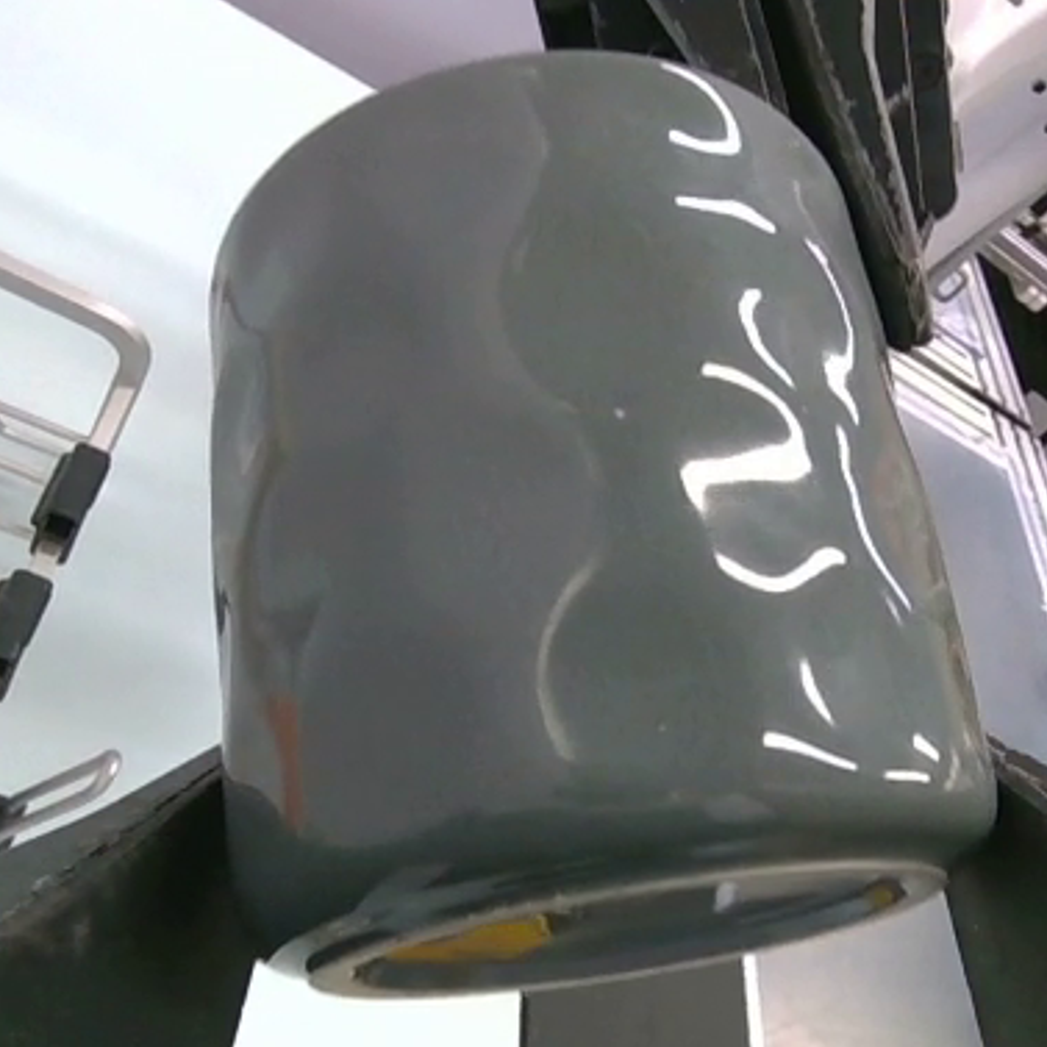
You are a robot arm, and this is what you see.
The maximum extent of the dark grey mug is roughly 0.110 m.
The dark grey mug measures 0.074 m across.
